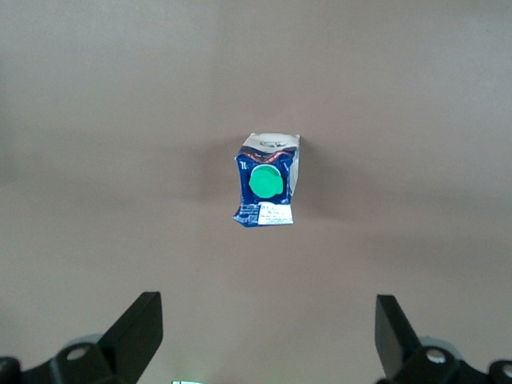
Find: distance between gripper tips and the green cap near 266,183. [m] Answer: 0.208m
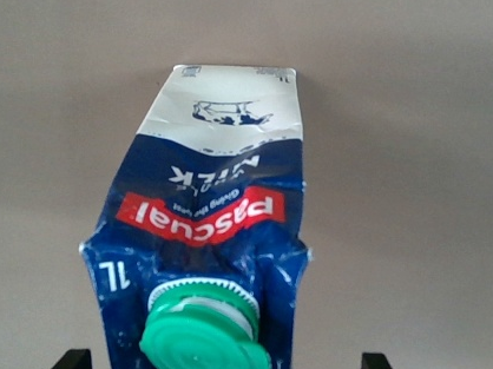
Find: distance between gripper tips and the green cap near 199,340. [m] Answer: 0.058m
